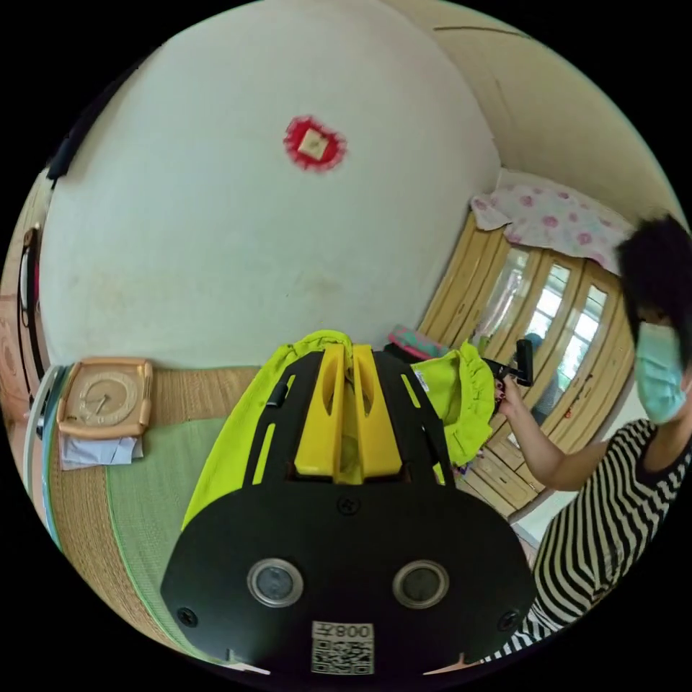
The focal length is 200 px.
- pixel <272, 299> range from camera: 100.6 centimetres
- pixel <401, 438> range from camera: 7.1 centimetres
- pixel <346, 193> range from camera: 91.4 centimetres
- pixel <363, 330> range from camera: 160.2 centimetres
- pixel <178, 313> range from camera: 71.4 centimetres
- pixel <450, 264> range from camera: 184.3 centimetres
